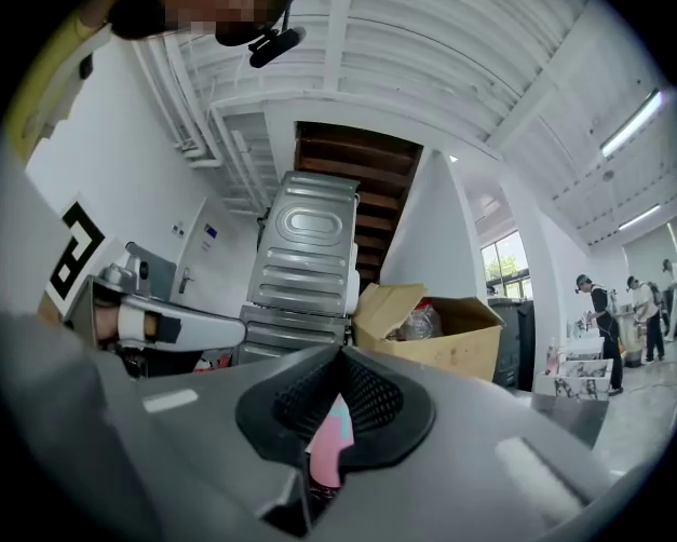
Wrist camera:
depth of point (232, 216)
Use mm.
2533 millimeters

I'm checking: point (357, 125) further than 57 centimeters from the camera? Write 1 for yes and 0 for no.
1

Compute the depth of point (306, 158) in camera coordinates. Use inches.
58.4 inches

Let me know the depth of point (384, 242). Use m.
2.042 meters

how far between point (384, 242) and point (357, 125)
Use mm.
1349 millimeters

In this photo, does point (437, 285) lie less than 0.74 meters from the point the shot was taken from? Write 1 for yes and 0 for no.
0

